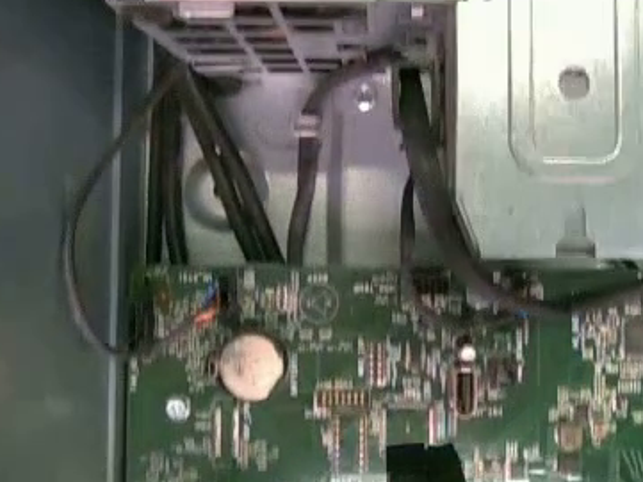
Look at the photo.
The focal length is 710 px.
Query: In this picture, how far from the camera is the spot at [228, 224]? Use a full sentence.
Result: The depth of the spot at [228, 224] is 24 centimeters.
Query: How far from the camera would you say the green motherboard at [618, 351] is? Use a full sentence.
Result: The depth of the green motherboard at [618, 351] is 22 centimeters.
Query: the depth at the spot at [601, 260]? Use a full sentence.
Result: The spot at [601, 260] sits 22 centimeters from the camera.
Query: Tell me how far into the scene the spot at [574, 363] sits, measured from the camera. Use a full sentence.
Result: Along the camera's viewing axis, the spot at [574, 363] is 22 centimeters out.
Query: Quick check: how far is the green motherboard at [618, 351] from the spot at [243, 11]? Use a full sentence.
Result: The segment joining the green motherboard at [618, 351] and the spot at [243, 11] has a length of 16 centimeters.
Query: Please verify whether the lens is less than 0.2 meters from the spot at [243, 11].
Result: yes
